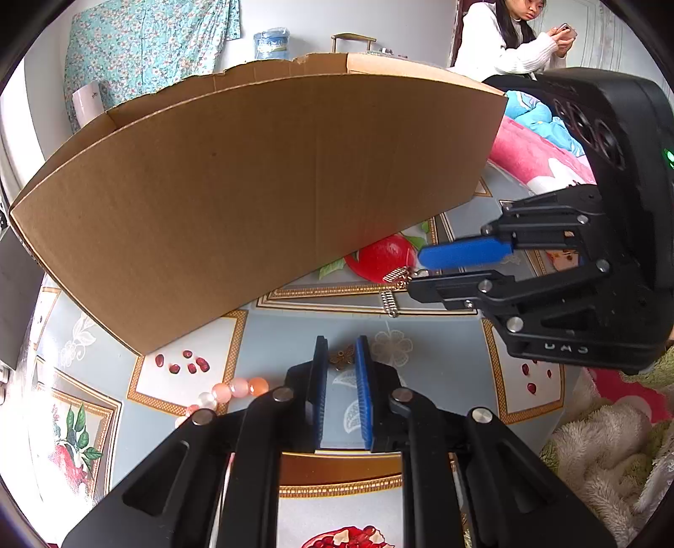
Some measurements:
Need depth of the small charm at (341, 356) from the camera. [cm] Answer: 13.0
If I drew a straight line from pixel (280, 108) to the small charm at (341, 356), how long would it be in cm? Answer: 11.5
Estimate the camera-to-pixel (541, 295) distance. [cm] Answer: 8.4
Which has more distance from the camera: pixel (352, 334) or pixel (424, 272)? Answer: pixel (424, 272)
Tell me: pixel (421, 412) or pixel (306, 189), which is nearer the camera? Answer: pixel (421, 412)
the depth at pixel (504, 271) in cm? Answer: 17.1
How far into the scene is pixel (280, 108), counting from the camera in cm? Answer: 7.3
